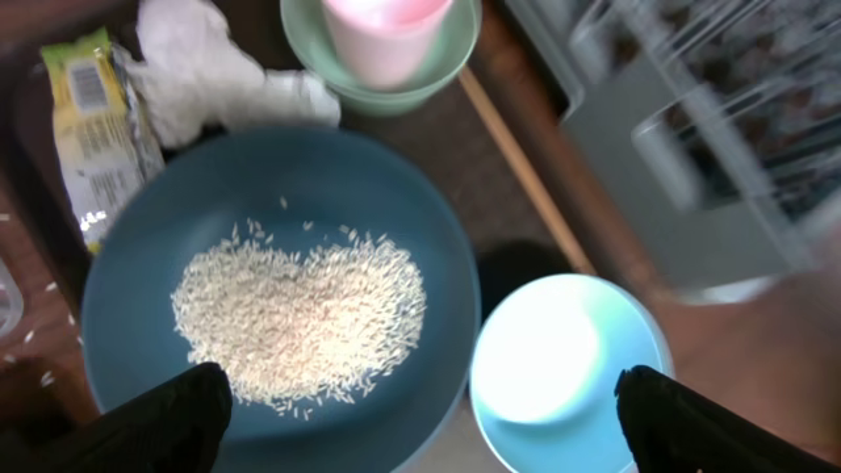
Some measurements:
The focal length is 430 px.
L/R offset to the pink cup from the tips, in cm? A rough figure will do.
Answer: left 2 centimetres
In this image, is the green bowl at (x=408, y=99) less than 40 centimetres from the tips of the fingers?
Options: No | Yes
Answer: Yes
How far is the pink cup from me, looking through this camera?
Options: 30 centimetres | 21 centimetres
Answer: 21 centimetres
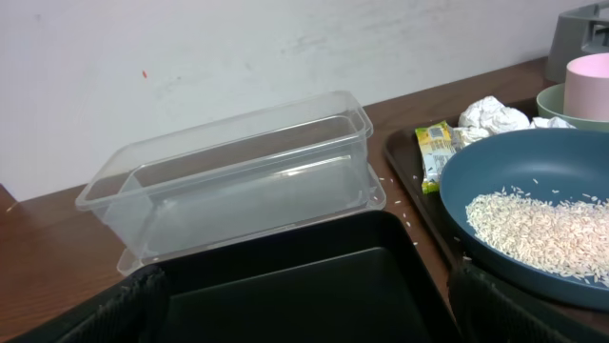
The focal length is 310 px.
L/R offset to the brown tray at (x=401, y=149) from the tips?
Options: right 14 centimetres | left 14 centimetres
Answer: right 14 centimetres
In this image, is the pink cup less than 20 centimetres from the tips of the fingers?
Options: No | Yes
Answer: No
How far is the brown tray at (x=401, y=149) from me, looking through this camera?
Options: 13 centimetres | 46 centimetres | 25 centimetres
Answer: 46 centimetres
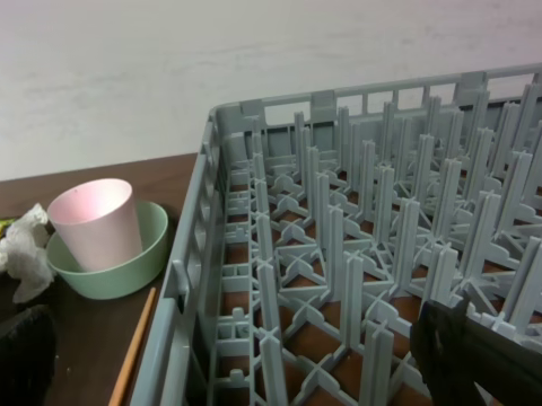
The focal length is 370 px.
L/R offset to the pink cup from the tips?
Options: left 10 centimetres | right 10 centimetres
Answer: left 10 centimetres
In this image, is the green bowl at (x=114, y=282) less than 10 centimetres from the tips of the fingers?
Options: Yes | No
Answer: No
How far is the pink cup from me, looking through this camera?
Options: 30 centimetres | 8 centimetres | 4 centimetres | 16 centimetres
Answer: 30 centimetres
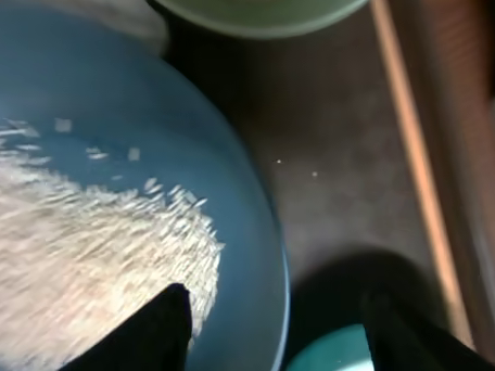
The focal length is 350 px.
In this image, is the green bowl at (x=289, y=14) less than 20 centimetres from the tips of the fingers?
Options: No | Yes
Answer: Yes
